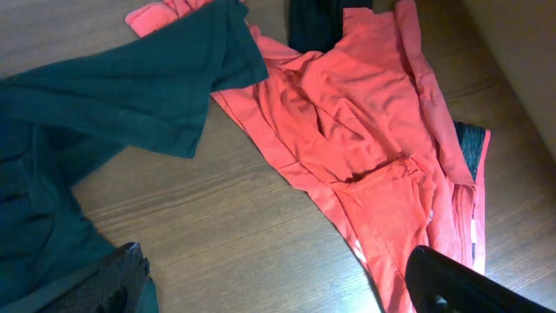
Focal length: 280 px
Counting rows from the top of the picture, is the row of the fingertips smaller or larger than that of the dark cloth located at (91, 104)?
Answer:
Larger
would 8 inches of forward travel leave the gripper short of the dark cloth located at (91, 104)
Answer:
Yes
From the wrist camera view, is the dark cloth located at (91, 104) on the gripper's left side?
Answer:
Yes
